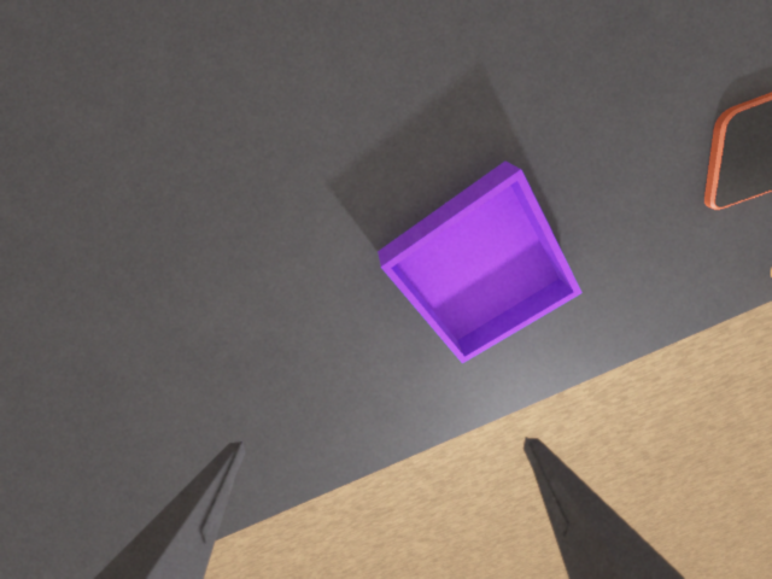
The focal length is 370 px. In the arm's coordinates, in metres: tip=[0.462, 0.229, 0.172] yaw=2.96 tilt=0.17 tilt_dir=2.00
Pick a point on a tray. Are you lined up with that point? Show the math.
Tray: at (481, 264)
Where the gripper would land: (359, 245)
Error right in the image ≈ 0.092 m
Error up in the image ≈ -0.020 m
Image right, in the arm's axes = (cos(yaw), sin(yaw)) = (cos(2.96), sin(2.96)) = (-0.984, 0.181)
Image up, in the arm's axes = (-sin(yaw), cos(yaw)) = (-0.181, -0.984)
Move = error right × image right + error up × image up = 0.092 × (-0.984, 0.181) + (-0.020) × (-0.181, -0.984) = (-0.087, 0.036) m
New position = tip + move = (0.462, 0.229) + (-0.087, 0.036) = (0.375, 0.265) m
Distance to move = √((-0.087)² + 0.036²) = 0.094 m
Lined up (within 0.02 m)? 0.094 ≥ 0.02, so no
